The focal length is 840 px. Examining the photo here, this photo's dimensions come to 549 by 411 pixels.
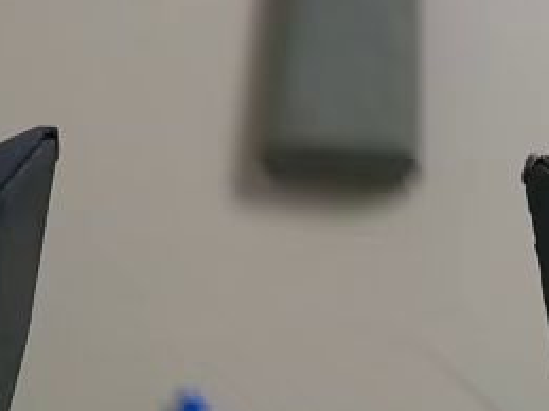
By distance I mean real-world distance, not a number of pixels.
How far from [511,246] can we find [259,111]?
11.3 centimetres

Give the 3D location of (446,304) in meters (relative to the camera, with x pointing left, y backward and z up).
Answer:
(-0.062, -0.314, -0.035)

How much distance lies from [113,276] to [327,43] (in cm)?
12.4

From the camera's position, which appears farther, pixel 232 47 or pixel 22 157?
pixel 232 47

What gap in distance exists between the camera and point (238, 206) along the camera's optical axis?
33.2 centimetres

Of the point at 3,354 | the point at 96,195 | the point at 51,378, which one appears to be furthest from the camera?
the point at 96,195

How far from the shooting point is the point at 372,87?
32.5 cm

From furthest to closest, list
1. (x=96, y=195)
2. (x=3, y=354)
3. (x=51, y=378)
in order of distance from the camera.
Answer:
(x=96, y=195)
(x=51, y=378)
(x=3, y=354)

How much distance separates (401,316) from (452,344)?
2.0 cm

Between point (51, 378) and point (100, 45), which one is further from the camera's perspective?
point (100, 45)

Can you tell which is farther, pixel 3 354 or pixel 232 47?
pixel 232 47

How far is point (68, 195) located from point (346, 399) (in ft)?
0.438

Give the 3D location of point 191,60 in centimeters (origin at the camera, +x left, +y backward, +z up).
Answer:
(3.7, -36.2, 6.4)

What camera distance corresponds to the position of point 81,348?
0.307 metres

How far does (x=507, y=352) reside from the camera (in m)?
0.306

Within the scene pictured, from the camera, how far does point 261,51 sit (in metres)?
0.364

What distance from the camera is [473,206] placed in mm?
332

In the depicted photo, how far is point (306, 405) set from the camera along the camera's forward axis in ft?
0.979

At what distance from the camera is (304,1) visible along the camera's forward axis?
1.118ft

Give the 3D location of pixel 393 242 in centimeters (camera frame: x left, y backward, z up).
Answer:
(-4.5, -32.5, -1.4)

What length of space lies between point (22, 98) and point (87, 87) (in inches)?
1.14

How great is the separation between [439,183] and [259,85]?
8.5cm

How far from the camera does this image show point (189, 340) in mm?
309
